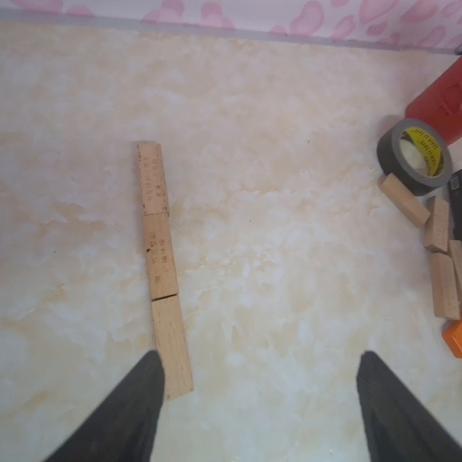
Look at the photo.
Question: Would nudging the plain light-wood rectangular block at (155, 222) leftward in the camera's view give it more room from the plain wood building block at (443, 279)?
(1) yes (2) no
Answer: (1) yes

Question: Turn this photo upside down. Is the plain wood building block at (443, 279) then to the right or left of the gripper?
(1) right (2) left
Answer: (2) left

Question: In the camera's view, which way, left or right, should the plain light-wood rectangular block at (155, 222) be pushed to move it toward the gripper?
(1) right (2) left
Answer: (1) right

